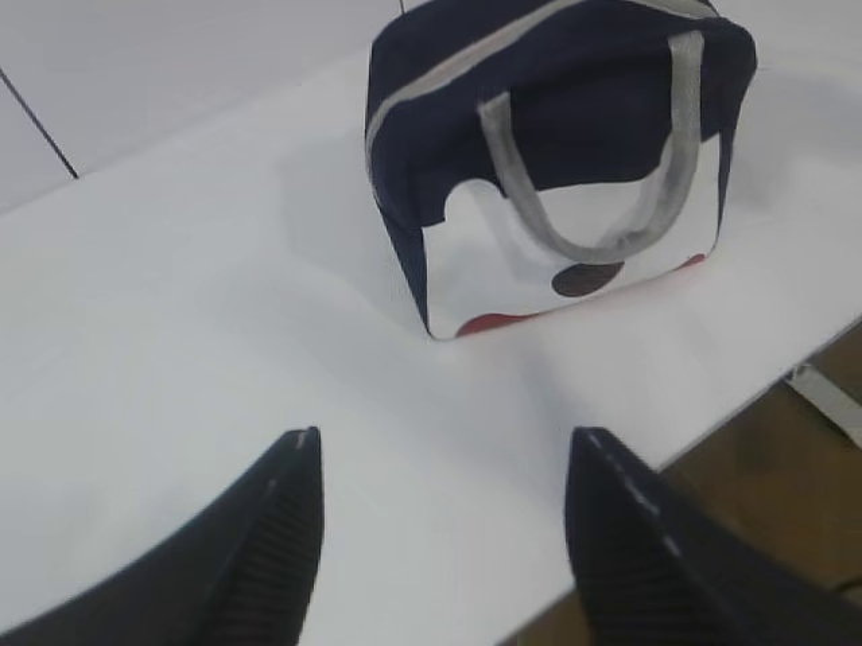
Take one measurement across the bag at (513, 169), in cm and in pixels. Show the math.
Physical size ≈ 25.9 cm
Edges: (368, 169), (729, 169)
Apparent size = 729 − 368 = 361 px
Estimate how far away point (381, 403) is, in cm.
50.2
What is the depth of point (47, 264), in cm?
64.1
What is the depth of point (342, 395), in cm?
51.1
